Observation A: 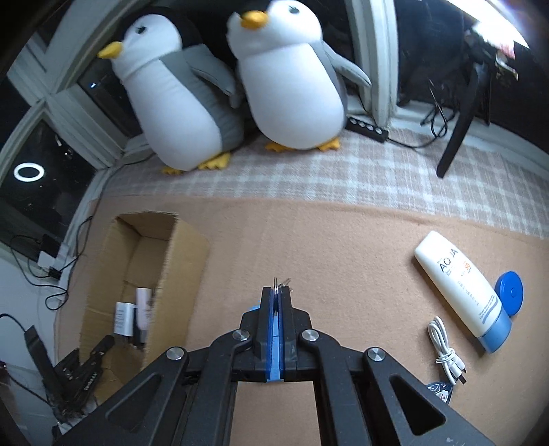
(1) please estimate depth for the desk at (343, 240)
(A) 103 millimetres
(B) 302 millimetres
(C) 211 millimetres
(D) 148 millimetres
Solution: C
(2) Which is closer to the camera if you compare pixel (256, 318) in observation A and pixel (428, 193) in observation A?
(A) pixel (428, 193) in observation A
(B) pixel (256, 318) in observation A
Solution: B
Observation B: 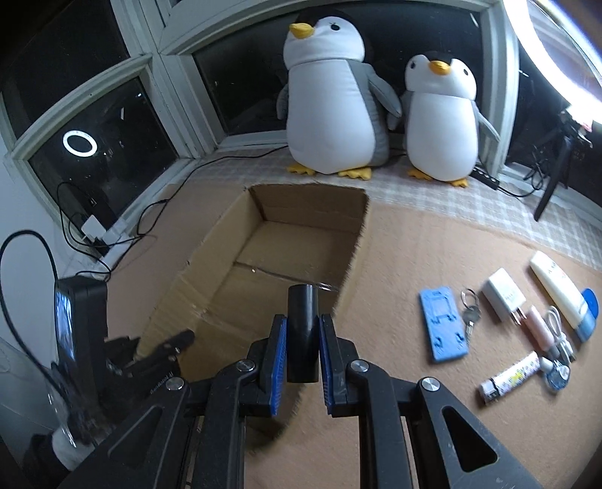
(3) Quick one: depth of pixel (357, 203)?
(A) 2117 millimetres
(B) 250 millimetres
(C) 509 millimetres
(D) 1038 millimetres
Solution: B
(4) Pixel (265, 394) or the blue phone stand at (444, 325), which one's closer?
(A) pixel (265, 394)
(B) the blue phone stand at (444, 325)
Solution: A
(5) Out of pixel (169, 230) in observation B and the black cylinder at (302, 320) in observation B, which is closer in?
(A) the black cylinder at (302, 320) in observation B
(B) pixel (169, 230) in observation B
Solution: A
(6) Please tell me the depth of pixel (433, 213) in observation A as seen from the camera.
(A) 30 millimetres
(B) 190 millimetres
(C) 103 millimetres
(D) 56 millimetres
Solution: B
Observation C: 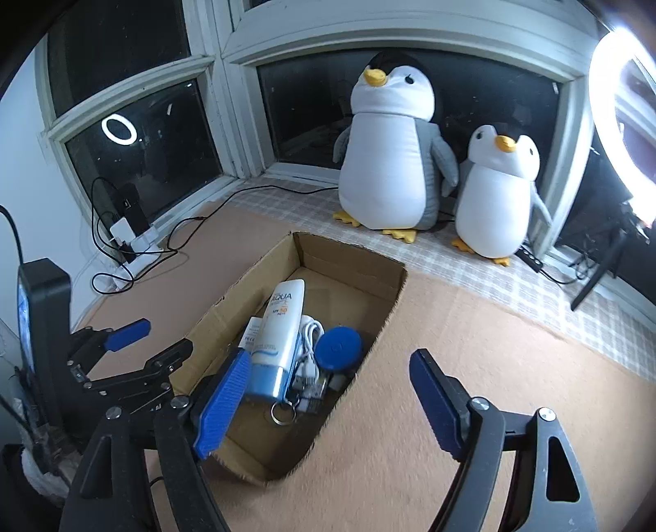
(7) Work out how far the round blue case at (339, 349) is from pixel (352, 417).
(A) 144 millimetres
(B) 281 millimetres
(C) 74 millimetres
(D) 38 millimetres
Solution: C
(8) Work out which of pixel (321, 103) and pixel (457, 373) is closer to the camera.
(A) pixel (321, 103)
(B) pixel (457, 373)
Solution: B
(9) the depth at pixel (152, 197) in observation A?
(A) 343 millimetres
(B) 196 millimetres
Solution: A
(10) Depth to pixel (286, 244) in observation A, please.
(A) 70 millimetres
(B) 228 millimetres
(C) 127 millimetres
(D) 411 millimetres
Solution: B
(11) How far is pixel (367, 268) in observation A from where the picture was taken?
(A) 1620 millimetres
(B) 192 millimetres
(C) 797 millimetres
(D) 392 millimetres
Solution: B
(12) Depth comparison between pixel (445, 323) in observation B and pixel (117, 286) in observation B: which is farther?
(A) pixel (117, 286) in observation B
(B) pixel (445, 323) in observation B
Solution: A
